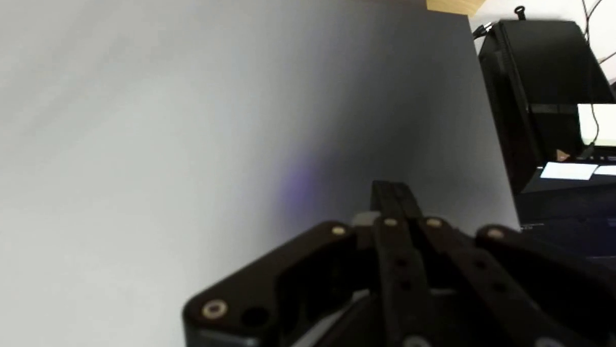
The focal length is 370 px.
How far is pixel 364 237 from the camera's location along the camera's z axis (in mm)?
126

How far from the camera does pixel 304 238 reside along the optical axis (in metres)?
0.115

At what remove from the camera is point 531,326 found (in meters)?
0.073

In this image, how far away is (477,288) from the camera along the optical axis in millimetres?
87

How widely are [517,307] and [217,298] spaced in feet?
0.221

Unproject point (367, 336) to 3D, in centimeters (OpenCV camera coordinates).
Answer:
(1.3, 3.5, 8.1)

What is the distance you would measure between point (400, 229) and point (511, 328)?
0.050 meters

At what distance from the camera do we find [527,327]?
7.3cm

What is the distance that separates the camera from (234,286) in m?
0.094

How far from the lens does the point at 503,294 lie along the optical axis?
0.085 m

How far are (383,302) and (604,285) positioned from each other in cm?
6.0

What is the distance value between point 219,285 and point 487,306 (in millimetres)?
63

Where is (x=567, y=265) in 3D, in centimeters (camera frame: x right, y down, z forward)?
(7.2, 2.5, 10.2)

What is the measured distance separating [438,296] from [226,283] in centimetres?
5.4

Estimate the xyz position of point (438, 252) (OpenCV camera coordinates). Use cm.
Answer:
(3.9, 2.3, 11.0)

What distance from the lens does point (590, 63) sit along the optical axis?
0.770 m

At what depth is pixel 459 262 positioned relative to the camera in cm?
9.8

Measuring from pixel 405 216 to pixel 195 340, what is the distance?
8.3 cm
